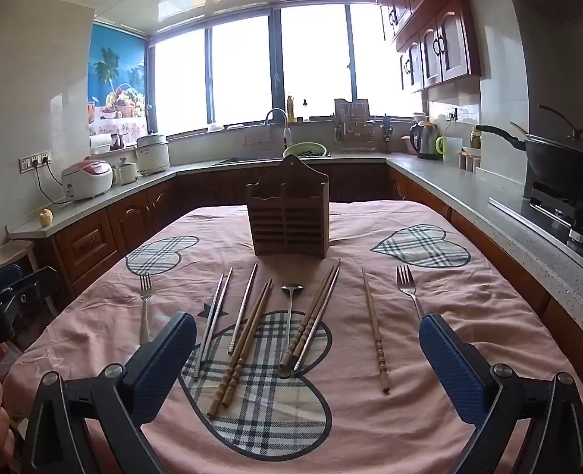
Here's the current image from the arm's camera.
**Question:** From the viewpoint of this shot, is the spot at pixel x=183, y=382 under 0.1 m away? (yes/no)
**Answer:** No.

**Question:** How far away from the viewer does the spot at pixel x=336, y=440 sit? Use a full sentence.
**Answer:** From the lens, the spot at pixel x=336, y=440 is about 0.17 m away.

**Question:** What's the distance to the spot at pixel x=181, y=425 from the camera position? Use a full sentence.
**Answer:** The depth of the spot at pixel x=181, y=425 is 0.18 m.

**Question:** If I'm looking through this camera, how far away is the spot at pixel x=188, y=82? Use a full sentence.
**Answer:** The spot at pixel x=188, y=82 appears at a camera distance of 2.46 m.

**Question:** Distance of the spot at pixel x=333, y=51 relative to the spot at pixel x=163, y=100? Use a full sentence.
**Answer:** From the spot at pixel x=163, y=100 to the spot at pixel x=333, y=51 it is 1.96 m.

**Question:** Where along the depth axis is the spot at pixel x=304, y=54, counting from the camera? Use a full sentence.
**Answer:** From the lens, the spot at pixel x=304, y=54 is about 2.32 m away.

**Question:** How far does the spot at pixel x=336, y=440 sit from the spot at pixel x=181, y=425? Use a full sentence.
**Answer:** The direct distance between the spot at pixel x=181, y=425 and the spot at pixel x=336, y=440 works out to 0.14 m.

